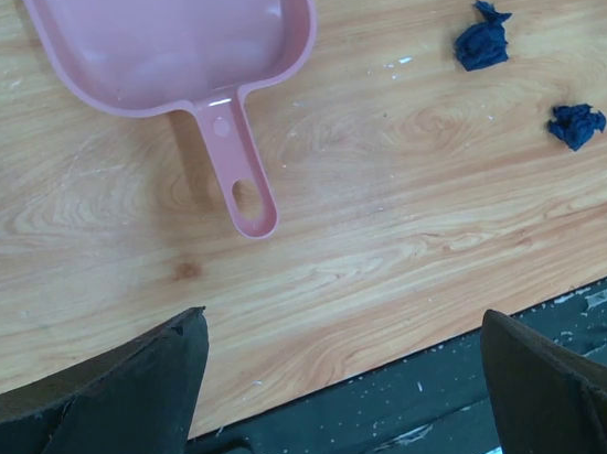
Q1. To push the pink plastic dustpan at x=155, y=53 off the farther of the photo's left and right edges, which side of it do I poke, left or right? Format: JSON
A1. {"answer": "left"}

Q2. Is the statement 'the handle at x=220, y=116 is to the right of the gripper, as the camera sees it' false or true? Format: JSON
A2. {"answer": "false"}

